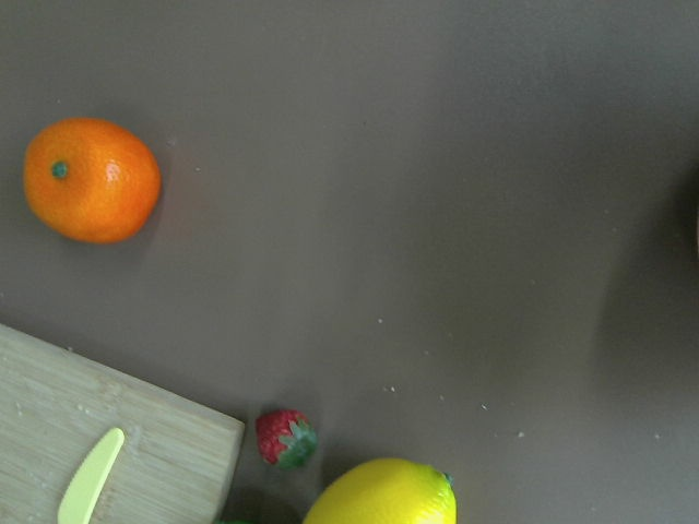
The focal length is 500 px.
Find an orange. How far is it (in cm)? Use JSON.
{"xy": [92, 180], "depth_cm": 27.4}
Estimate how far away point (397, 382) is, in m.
0.293
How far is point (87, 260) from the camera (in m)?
0.337
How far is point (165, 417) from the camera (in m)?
0.305
